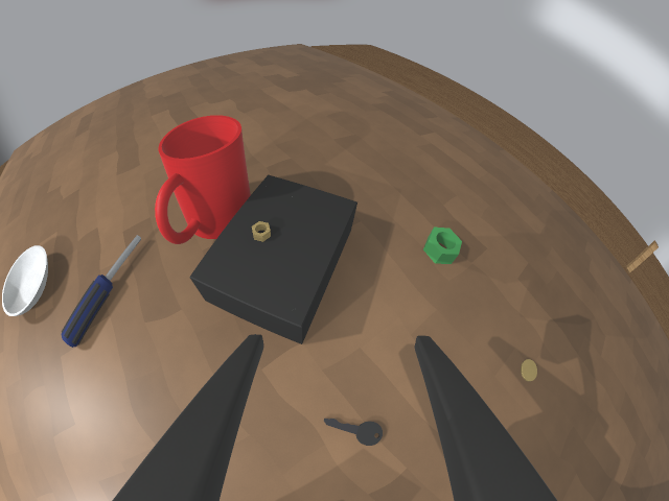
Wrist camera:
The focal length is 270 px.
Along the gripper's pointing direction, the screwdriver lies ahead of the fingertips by 0.048 meters.
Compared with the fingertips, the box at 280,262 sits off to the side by 0.041 meters left.
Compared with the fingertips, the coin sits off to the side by 0.176 meters right.
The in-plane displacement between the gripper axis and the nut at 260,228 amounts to 0.059 meters left and 0.019 meters up.
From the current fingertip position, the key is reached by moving 0.016 meters right, 0.094 meters down and 0.012 meters forward.
